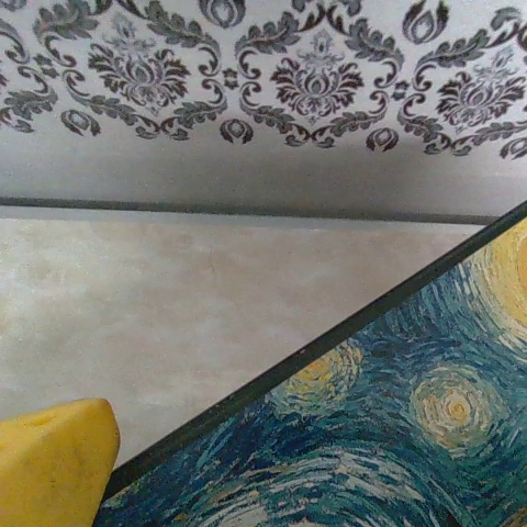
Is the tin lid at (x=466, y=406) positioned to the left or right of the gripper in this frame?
It's right for the tin lid at (x=466, y=406).

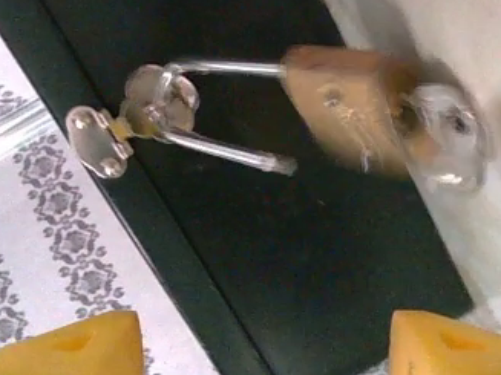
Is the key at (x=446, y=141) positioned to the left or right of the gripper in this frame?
It's right for the key at (x=446, y=141).

